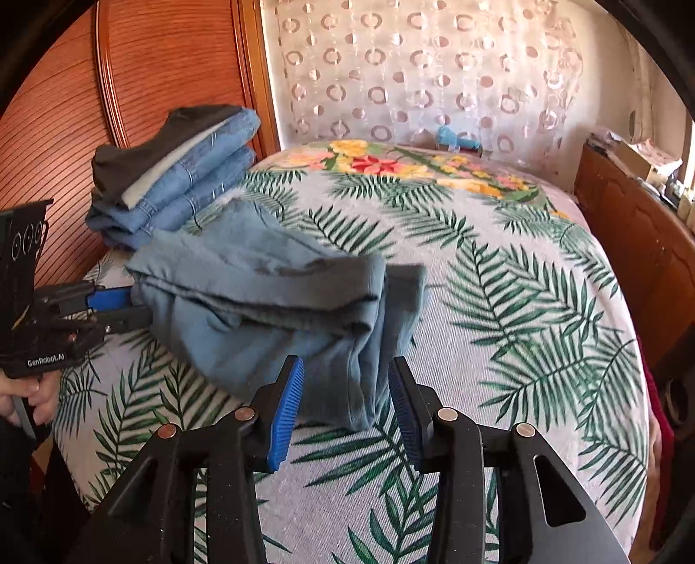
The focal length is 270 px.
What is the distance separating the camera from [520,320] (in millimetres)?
169

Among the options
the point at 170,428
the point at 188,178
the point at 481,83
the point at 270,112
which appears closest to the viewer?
the point at 170,428

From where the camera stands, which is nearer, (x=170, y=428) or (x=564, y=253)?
(x=170, y=428)

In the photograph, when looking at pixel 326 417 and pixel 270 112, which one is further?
pixel 270 112

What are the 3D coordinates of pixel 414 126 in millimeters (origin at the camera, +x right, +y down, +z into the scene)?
(478, -1190, 1558)

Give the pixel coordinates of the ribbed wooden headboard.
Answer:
(152, 78)

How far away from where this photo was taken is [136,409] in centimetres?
15.0

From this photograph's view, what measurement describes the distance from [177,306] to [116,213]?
0.194 m

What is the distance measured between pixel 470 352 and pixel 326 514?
0.123 m

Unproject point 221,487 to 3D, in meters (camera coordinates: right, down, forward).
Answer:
(-0.028, 0.043, 0.049)

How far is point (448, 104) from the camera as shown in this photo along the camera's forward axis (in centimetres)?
136.6

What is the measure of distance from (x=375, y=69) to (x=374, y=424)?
6.549 feet

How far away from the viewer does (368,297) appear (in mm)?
159

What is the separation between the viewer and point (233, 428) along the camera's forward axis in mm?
71

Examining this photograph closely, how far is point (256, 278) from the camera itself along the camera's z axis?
18.6 cm

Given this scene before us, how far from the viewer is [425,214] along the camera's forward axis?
263mm

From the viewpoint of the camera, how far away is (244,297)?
0.173 meters
